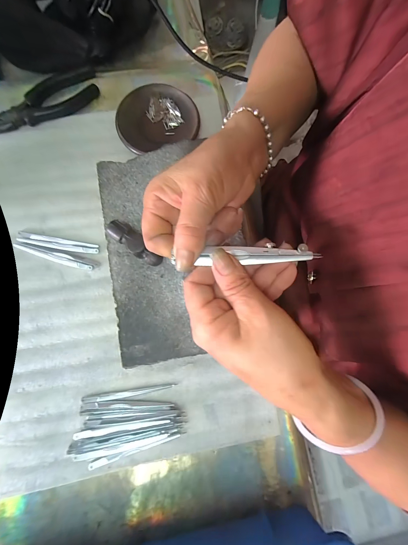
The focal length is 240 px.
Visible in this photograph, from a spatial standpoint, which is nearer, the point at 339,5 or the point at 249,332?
the point at 249,332

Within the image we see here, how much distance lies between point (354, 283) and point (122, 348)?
0.711 feet

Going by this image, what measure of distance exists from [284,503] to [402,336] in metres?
0.243

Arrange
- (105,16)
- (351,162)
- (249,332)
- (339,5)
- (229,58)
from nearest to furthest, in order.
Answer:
(249,332), (351,162), (339,5), (105,16), (229,58)

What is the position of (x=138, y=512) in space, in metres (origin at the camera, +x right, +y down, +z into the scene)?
(-0.072, 0.262, 0.262)

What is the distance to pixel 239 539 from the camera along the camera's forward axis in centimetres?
23.2

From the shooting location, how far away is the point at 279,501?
271mm

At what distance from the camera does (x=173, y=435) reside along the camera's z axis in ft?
0.901

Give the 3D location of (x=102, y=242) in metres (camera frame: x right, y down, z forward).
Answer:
(-0.134, -0.039, 0.316)

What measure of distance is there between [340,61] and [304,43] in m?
0.040

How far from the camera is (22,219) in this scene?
0.313 m

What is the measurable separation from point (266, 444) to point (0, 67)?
65.5 centimetres

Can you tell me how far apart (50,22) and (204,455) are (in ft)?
1.946

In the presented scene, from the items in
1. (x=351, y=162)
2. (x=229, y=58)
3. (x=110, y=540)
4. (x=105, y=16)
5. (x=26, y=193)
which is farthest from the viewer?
(x=229, y=58)

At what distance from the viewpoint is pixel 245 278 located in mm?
168

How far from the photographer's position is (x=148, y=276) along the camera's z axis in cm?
25.4

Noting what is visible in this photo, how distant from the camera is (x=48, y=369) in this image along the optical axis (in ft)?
0.925

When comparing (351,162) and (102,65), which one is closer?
(351,162)

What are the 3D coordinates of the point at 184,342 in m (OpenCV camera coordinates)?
(-0.020, 0.071, 0.243)

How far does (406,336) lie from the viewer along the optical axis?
166mm

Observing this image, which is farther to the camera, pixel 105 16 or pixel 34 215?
pixel 105 16

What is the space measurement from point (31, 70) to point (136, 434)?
1.799 ft

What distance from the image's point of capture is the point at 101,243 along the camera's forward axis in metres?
0.316
